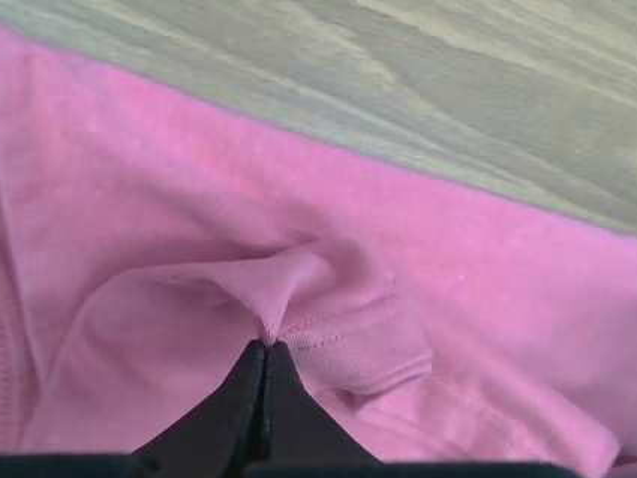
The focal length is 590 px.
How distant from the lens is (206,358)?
0.191 meters

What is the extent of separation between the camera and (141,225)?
18.7 centimetres

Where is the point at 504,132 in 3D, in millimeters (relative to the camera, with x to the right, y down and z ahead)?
(75, -43, 245)

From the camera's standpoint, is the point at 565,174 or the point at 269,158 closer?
the point at 269,158

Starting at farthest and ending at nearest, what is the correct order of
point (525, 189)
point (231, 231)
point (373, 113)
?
point (525, 189) > point (373, 113) > point (231, 231)

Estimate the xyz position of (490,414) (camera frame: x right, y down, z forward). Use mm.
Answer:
(69, 70, 232)

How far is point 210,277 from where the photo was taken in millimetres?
187

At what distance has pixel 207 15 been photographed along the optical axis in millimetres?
194

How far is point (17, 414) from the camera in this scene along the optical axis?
6.80 inches

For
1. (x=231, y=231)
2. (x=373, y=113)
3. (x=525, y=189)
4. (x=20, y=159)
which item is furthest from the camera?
(x=525, y=189)

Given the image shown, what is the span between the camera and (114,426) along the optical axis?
180 mm

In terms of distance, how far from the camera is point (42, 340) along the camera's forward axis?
0.174m

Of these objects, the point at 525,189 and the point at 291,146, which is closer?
the point at 291,146

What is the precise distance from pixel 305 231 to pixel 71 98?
0.086 meters

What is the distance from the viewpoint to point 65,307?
177 millimetres

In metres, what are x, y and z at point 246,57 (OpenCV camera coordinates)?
(-0.024, -0.060, 0.200)

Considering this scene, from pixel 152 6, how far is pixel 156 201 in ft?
0.200

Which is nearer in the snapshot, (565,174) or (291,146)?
(291,146)

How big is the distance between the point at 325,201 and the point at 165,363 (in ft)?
0.258

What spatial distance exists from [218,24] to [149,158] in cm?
5.0

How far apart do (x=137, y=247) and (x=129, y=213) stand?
0.037 feet

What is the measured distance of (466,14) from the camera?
235mm

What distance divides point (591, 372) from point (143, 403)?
197 millimetres
